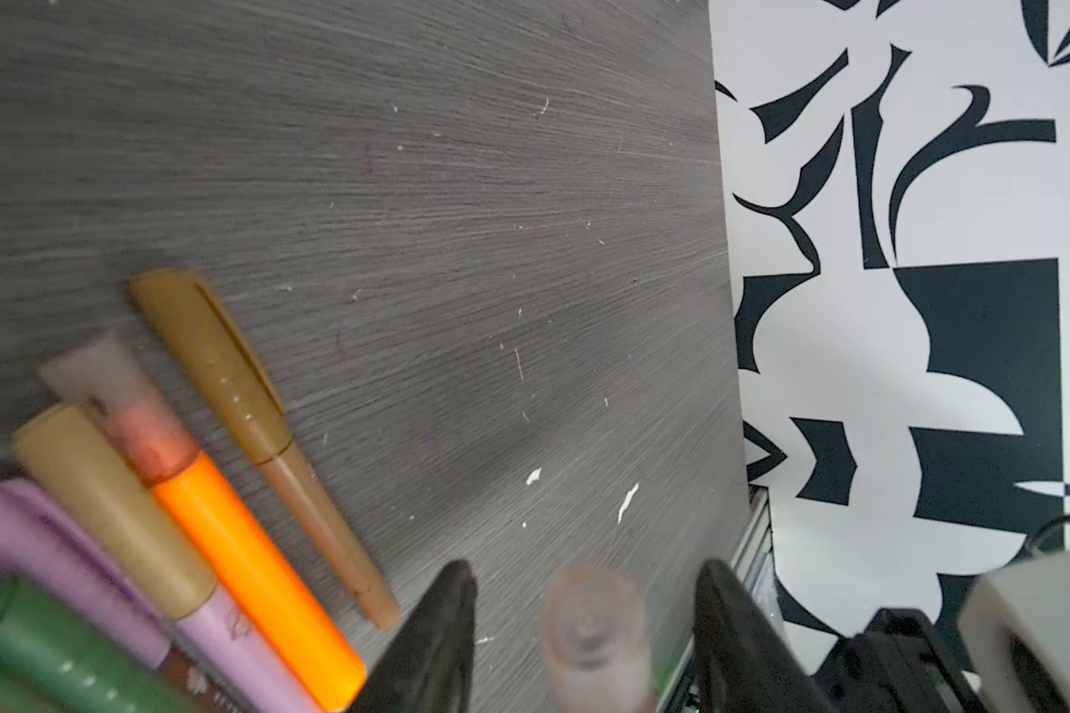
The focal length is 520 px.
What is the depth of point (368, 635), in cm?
19.1
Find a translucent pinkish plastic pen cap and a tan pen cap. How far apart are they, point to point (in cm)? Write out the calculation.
Translucent pinkish plastic pen cap: pixel (95, 375), depth ≈ 12.4 cm
Tan pen cap: pixel (63, 449), depth ≈ 11.5 cm
Gap across the image ≈ 1.4 cm
Depth gap = 12.4 − 11.5 = 0.9 cm
Distance = √(gap across the image² + depth gap²) = √(1.4² + 0.9²) = 1.7 cm
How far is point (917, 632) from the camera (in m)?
0.164
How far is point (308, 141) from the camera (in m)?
0.179
